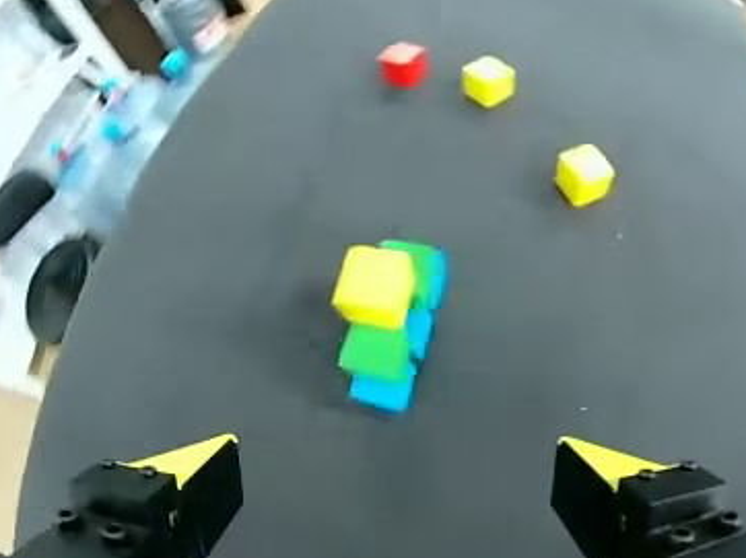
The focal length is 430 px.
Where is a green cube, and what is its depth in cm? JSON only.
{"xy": [378, 353], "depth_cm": 22.6}
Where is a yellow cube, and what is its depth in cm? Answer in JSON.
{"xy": [378, 276], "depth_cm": 21.1}
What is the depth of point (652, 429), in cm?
23.5
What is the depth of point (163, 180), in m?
0.39
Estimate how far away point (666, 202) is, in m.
0.29
